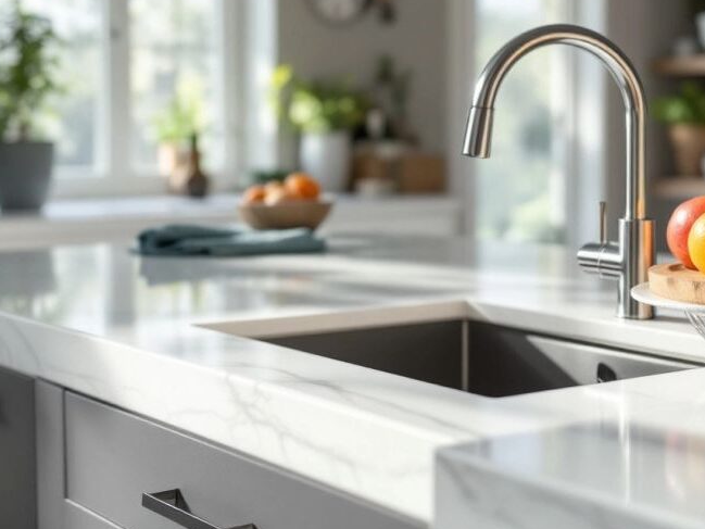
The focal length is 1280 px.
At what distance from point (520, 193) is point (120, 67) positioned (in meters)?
1.85

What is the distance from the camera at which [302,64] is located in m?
5.01

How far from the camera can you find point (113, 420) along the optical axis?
1304 millimetres

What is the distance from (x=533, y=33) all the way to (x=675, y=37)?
4.46 meters

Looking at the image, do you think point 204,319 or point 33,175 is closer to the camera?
point 204,319

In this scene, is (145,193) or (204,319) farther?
(145,193)

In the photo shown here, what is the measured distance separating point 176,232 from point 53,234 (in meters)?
1.59

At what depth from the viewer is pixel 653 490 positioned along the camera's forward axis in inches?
29.6

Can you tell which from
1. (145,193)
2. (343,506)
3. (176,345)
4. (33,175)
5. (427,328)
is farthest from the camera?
(145,193)

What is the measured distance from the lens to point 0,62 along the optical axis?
446 centimetres

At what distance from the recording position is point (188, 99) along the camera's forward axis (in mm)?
4870

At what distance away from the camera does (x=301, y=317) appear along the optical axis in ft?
4.93

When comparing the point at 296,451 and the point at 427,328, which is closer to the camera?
the point at 296,451

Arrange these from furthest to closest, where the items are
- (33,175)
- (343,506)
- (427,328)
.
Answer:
(33,175)
(427,328)
(343,506)

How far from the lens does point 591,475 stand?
0.78 m

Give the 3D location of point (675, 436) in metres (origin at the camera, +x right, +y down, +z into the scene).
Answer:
(0.22, 0.12, 0.89)

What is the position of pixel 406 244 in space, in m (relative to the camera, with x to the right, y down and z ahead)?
(0.11, -0.04, 2.51)

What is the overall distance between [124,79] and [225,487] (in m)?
3.76

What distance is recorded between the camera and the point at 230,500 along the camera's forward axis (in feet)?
3.63

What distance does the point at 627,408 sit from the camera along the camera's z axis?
38.4 inches

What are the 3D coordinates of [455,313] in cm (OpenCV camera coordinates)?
(13, 6, 162)

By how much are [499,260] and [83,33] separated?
2875 millimetres

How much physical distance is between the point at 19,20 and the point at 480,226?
2226mm
